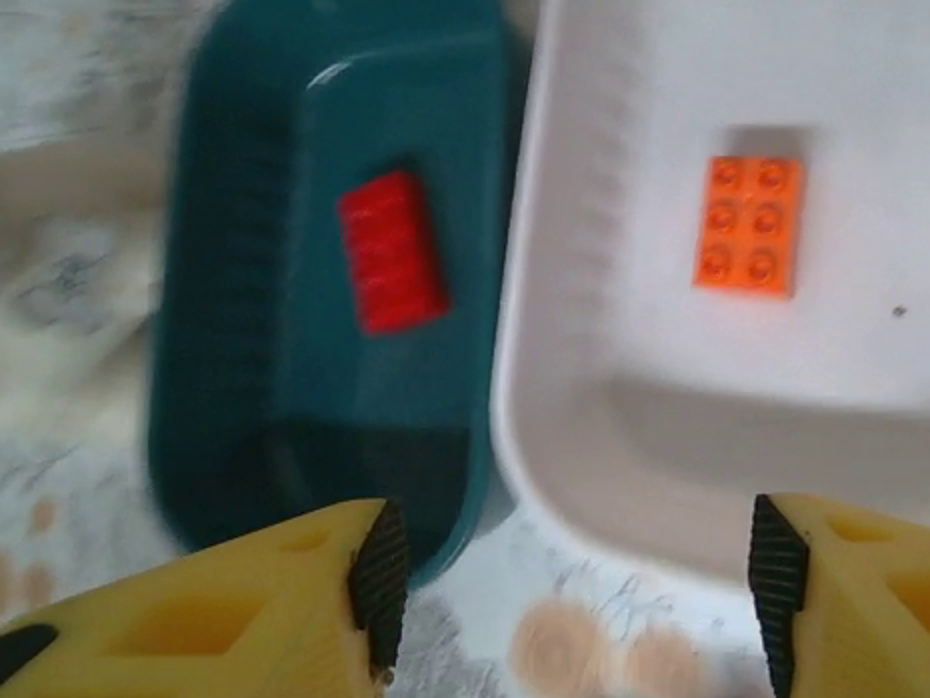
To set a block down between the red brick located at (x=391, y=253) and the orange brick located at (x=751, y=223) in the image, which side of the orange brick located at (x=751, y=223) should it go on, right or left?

Left.

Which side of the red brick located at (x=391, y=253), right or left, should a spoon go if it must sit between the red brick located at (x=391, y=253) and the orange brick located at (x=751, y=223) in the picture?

Right.

